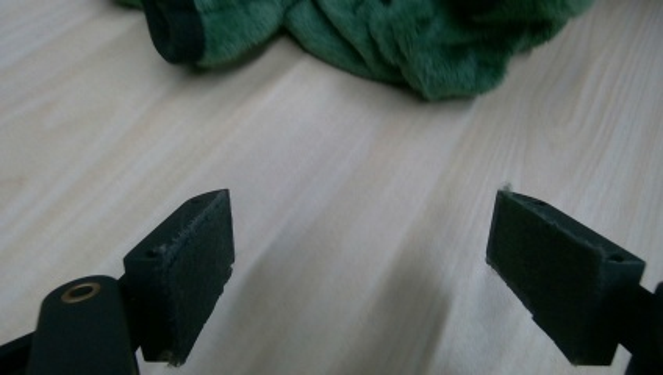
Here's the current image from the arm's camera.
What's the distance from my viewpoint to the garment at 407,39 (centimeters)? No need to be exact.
13 centimeters

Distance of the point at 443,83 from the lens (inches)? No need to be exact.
6 inches

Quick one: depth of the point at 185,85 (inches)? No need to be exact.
6 inches

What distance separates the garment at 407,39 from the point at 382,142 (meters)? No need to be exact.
0.04 meters

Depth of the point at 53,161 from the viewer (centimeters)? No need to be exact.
13 centimeters

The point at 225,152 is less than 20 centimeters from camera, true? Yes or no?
yes

